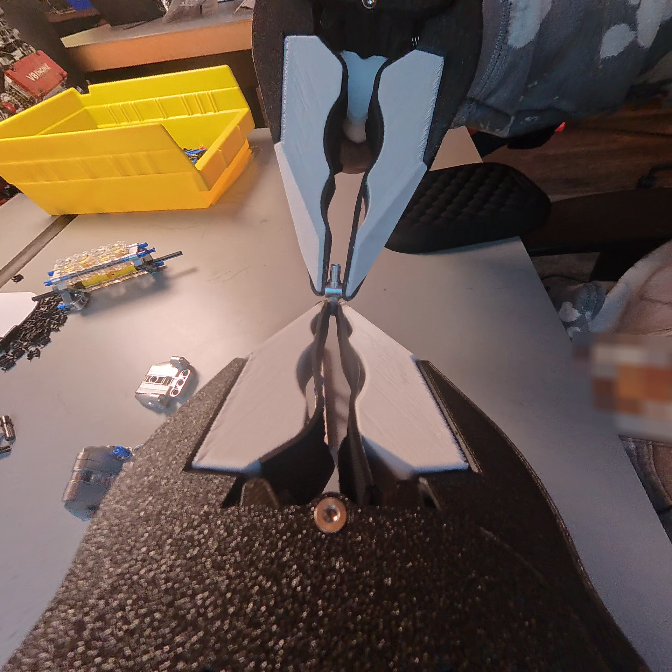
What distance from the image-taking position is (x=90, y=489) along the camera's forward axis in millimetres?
159

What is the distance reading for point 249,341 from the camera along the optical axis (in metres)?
0.245

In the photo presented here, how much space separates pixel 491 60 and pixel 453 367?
7.66 inches

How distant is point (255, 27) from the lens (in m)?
0.113

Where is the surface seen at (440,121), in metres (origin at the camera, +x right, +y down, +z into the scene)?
(0.043, -0.088, 0.116)

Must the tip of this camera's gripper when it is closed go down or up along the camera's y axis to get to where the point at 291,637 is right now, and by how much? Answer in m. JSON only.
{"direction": "down", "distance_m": 0.056}

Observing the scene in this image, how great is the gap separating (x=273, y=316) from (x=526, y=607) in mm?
241

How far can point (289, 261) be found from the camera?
30.2 centimetres

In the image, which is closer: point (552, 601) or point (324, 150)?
point (552, 601)

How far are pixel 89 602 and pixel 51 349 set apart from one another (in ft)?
1.048

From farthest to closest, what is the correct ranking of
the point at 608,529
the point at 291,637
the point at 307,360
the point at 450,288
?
the point at 450,288 → the point at 608,529 → the point at 307,360 → the point at 291,637

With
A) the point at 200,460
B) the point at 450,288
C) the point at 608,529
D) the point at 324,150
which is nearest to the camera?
the point at 200,460

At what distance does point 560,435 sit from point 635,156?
232.4 cm

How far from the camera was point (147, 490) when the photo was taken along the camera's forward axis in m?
0.059

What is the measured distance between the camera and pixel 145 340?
25.9 centimetres

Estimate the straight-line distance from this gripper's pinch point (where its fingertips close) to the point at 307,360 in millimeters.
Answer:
60

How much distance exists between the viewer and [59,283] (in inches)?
10.76

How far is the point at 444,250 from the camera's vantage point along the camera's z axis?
0.284 metres

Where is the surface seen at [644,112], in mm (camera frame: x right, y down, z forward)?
(2035, -1473, 1861)

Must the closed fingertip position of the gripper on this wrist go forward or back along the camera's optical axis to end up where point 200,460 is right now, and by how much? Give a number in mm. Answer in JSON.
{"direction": "back", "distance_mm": 87}

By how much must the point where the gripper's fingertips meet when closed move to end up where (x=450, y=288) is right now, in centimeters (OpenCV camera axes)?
(10.3, -2.9, 10.1)

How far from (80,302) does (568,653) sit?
0.394m

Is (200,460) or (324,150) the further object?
(324,150)

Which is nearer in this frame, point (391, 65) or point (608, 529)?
point (391, 65)

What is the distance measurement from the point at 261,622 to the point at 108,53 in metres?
0.757

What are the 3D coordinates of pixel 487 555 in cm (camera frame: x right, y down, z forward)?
(2.5, 3.7, 4.7)

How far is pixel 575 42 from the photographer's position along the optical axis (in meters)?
0.173
